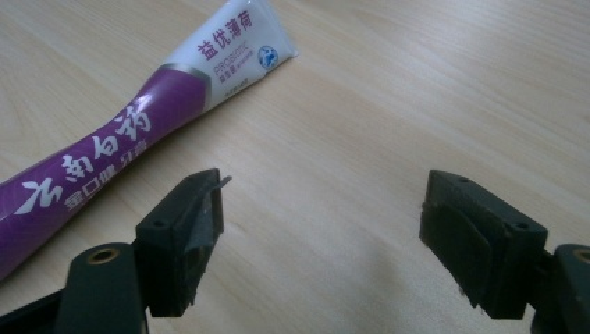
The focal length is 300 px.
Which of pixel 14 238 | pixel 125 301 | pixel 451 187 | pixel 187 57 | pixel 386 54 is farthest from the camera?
pixel 386 54

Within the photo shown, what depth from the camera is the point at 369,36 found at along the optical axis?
19.4 cm

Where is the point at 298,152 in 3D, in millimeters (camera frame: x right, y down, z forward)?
(2, -7, 151)

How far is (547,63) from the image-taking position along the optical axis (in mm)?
185

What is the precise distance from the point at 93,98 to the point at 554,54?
0.908 feet

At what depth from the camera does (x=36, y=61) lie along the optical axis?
0.584ft

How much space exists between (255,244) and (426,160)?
3.64 inches

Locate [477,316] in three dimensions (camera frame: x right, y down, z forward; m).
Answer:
(0.072, 0.059, 0.117)

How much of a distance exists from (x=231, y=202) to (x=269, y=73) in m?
0.082

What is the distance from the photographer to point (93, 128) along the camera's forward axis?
156 millimetres

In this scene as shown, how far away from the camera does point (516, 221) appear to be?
0.213ft

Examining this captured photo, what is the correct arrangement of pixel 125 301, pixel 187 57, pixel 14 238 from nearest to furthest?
pixel 125 301
pixel 14 238
pixel 187 57

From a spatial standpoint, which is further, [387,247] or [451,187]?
[387,247]

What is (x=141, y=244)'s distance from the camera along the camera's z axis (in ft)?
0.206

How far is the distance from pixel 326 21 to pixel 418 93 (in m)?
0.079

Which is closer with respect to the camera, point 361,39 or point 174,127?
point 174,127

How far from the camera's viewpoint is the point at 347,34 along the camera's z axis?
0.195 metres

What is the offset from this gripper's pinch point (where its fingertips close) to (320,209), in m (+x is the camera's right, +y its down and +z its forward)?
(0.003, 0.013, 0.025)

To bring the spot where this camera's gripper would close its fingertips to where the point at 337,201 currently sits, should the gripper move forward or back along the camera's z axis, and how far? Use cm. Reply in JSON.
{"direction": "forward", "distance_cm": 2.7}

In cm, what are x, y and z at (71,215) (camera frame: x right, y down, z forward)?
(-8.8, 1.9, 11.8)

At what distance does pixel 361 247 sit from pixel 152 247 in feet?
0.297

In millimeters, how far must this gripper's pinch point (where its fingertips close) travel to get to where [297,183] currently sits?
32

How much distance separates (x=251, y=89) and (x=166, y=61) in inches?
1.90

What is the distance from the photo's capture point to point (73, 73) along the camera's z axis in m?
0.174

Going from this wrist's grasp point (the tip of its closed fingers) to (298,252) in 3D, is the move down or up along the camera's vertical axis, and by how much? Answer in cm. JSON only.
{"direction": "down", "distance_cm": 3.0}

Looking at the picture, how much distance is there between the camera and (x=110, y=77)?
0.173 metres
